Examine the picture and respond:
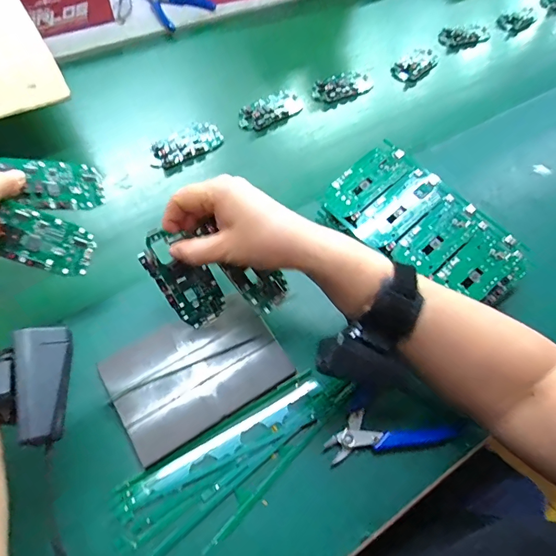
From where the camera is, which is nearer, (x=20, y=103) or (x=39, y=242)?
(x=39, y=242)

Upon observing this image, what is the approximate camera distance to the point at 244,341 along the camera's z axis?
389 mm

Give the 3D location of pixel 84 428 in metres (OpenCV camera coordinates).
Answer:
(-0.159, 0.123, 0.338)

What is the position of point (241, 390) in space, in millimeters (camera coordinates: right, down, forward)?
(-32, 100, 366)

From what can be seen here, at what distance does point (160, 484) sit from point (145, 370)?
0.09 m

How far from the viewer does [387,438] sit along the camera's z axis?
1.170ft

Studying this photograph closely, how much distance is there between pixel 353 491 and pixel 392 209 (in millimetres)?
271

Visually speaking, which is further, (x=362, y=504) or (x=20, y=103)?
(x=20, y=103)

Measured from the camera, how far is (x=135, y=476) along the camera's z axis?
329mm

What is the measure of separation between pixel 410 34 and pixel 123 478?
85.9 cm

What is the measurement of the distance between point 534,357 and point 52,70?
0.55 metres

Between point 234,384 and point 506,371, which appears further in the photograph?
point 234,384

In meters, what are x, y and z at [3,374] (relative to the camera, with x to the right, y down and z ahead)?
(-0.164, 0.058, 0.246)

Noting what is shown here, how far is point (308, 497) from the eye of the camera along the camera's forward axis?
337 millimetres

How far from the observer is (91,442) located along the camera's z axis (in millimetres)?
334

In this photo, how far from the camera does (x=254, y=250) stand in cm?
31.2

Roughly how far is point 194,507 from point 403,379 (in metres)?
0.19

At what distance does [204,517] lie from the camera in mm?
322

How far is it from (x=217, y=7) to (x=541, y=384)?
2.347ft

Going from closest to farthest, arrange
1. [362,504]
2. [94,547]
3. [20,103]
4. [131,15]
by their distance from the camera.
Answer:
1. [94,547]
2. [362,504]
3. [20,103]
4. [131,15]

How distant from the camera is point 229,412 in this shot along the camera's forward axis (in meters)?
0.36

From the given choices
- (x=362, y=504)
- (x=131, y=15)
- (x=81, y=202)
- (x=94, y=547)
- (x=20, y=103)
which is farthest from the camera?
(x=131, y=15)

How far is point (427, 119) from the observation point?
30.46 inches
